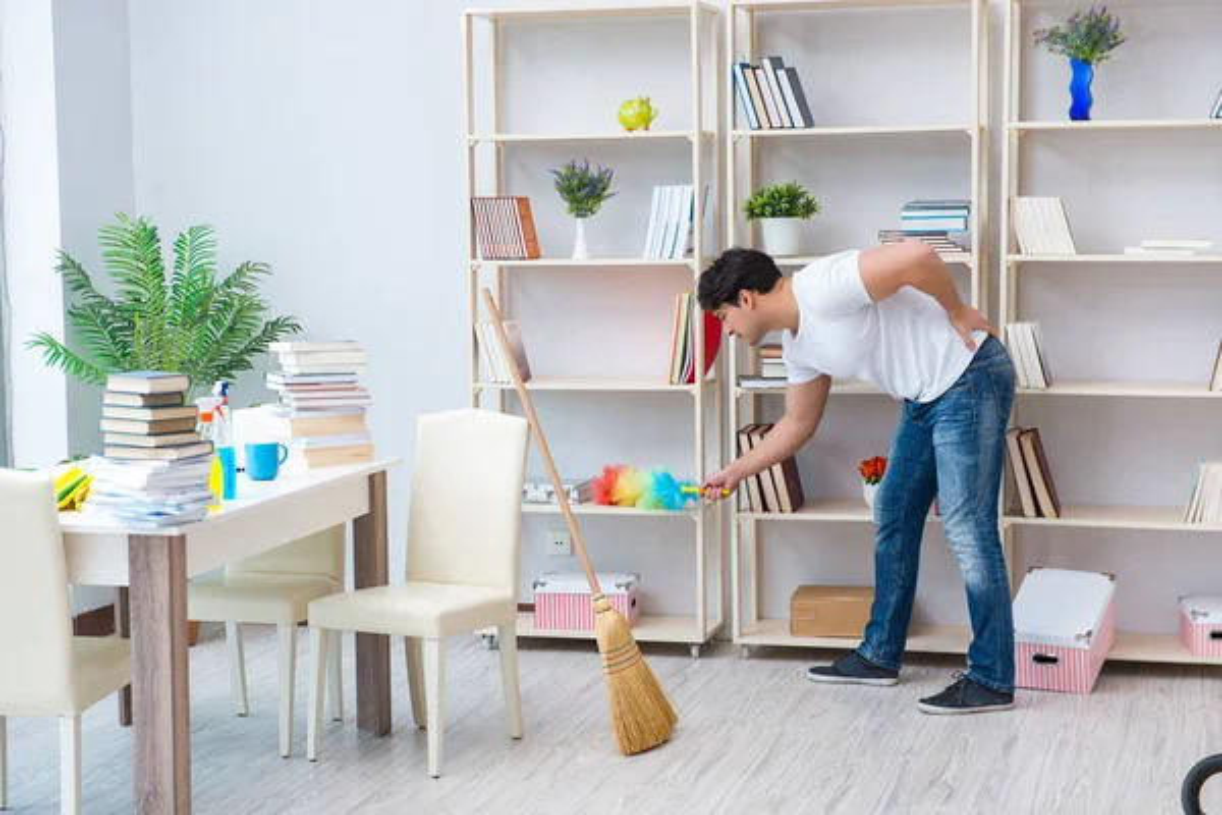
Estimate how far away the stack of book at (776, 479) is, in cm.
493.4
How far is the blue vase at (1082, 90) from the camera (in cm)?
469.9
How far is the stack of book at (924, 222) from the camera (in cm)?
477.0
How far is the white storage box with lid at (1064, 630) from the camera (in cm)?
458.2
